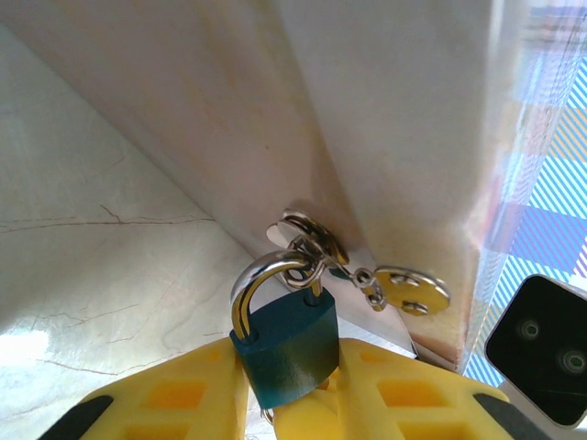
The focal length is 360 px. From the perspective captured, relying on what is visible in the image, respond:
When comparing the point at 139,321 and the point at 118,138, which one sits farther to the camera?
the point at 139,321

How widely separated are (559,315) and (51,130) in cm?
16.8

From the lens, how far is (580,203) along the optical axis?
0.565m

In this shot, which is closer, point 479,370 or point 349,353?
point 349,353

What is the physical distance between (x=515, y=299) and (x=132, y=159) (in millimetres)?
151

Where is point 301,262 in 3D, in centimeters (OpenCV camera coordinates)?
(0.3, 0.9, 7.6)

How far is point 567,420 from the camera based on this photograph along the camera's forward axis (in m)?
0.119

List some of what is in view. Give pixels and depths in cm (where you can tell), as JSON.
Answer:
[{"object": "shackle", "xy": [264, 274]}, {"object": "hasp", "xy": [307, 233], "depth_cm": 7.2}, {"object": "padlock", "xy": [289, 345], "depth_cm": 7.8}]

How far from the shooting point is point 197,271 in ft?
0.421

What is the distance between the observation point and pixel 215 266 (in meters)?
0.135

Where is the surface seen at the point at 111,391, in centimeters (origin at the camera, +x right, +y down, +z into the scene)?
(-3.2, 3.1, 6.4)

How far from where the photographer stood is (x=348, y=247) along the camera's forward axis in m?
0.073

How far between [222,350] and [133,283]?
4.3 centimetres

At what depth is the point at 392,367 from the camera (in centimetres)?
7.3

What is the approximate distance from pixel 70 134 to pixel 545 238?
683 millimetres

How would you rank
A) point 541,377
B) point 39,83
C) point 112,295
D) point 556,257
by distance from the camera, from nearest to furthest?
point 39,83, point 112,295, point 541,377, point 556,257

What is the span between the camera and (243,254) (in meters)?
0.146

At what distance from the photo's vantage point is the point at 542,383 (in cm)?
12.8
